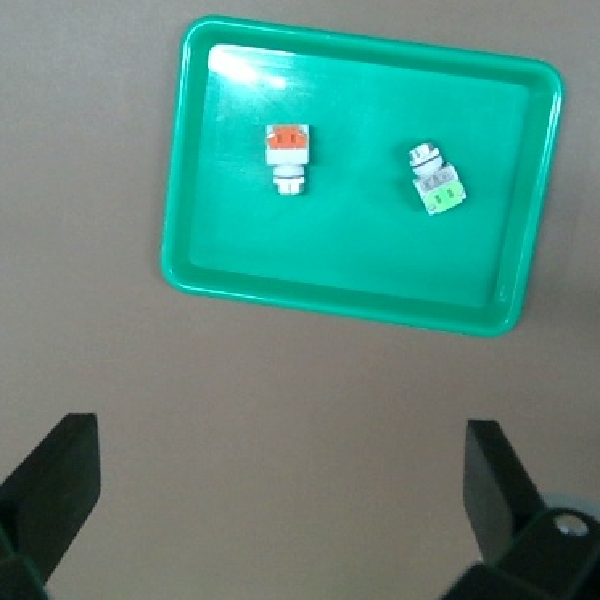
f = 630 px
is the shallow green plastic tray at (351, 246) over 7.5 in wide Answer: yep
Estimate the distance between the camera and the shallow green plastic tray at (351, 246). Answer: about 24 in
